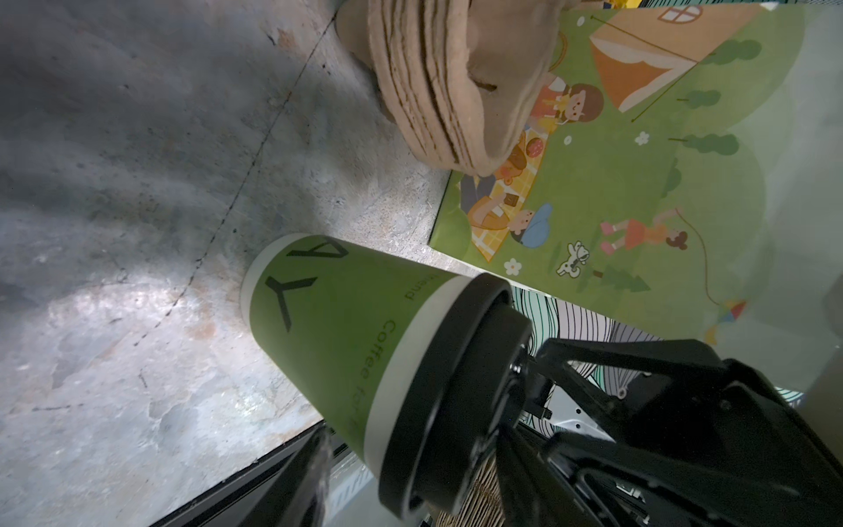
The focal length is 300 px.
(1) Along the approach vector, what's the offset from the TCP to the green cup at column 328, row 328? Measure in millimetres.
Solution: 25 millimetres
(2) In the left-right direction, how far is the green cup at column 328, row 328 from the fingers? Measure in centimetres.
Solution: 3.0 centimetres left
